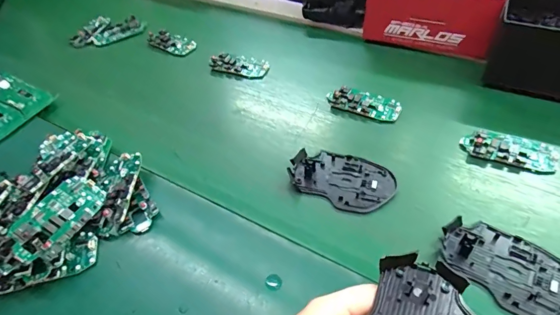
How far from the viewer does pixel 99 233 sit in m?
0.38

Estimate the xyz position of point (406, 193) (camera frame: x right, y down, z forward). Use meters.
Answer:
(0.135, 0.038, 0.396)

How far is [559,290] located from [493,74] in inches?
11.85

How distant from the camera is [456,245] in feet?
1.15

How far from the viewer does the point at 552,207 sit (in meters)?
0.38

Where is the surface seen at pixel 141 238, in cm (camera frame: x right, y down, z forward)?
(-14.1, 8.2, 37.8)

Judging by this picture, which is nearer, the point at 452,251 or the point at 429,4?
the point at 452,251

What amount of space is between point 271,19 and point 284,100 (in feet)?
0.89

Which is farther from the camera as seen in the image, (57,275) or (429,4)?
(429,4)

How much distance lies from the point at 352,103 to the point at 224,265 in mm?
272

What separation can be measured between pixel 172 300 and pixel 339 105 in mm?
315

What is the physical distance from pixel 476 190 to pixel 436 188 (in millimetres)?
43

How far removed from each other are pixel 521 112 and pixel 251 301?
41.4 cm

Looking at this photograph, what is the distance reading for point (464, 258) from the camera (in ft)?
1.13

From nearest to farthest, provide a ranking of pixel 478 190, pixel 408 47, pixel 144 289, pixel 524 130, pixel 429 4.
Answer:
1. pixel 144 289
2. pixel 478 190
3. pixel 524 130
4. pixel 429 4
5. pixel 408 47

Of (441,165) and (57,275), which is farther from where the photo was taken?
(441,165)

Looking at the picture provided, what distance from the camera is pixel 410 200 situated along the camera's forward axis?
15.35 inches

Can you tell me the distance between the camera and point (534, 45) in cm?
47.6

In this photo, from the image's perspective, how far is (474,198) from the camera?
0.39 meters

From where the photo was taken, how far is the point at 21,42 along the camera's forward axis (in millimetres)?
873

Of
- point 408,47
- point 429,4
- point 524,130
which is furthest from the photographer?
point 408,47

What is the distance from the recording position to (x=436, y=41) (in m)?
0.56

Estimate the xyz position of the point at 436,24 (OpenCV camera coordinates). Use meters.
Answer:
(0.233, -0.198, 0.553)
